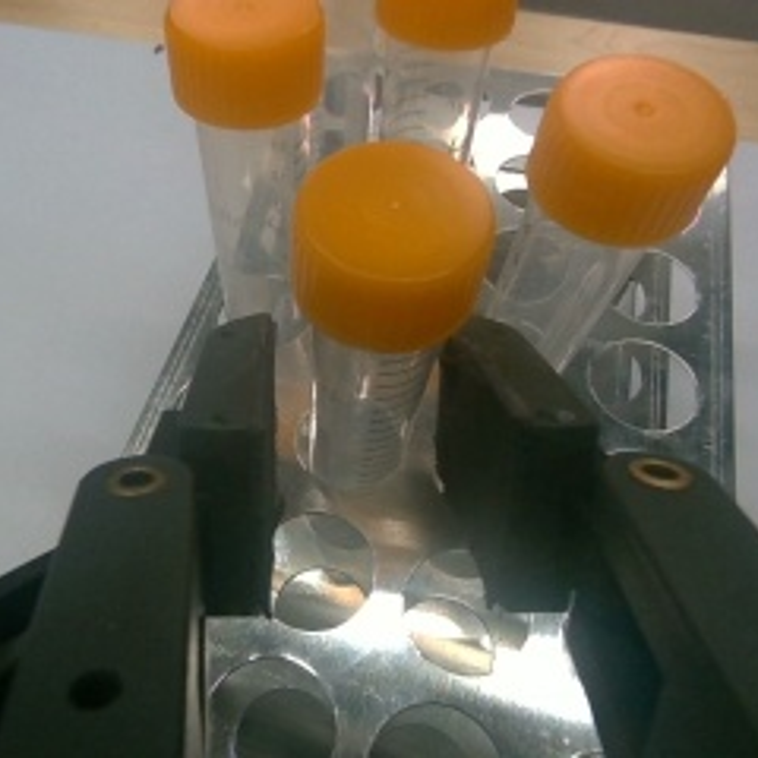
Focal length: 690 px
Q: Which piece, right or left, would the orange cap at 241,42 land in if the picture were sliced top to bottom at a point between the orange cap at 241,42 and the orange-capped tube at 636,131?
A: left
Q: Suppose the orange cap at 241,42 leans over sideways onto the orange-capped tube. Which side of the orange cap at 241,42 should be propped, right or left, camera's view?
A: right
